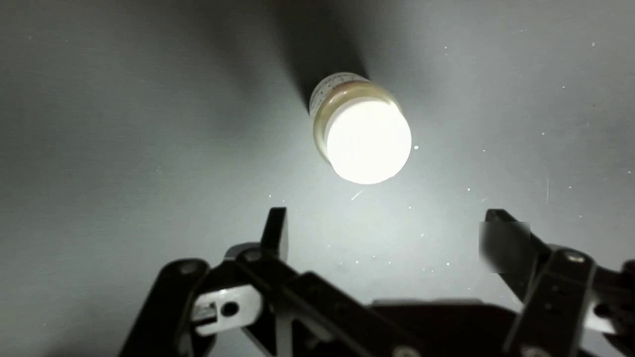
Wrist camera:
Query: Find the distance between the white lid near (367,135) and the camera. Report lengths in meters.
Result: The white lid near (367,135) sits about 0.168 m away.
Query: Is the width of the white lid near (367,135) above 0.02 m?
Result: yes
